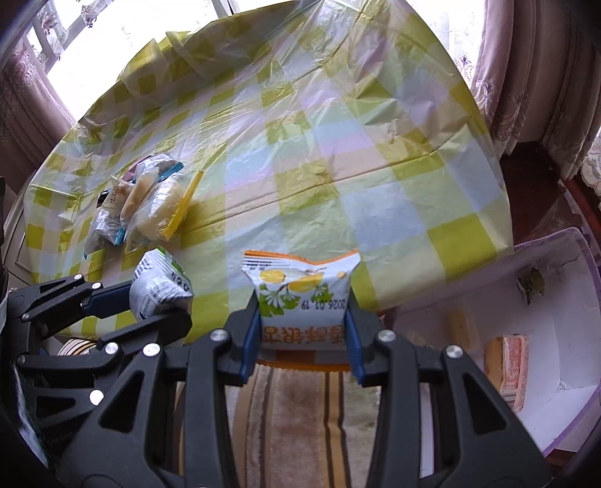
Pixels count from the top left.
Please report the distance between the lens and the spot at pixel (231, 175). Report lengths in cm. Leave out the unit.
25.4
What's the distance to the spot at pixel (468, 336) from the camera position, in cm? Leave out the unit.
20.2
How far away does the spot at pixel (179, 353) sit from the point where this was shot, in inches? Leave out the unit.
2.7
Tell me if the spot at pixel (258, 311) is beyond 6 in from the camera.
No
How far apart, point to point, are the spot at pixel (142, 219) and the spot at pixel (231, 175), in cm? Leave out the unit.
11.5
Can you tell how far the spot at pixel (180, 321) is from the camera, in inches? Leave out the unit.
4.0
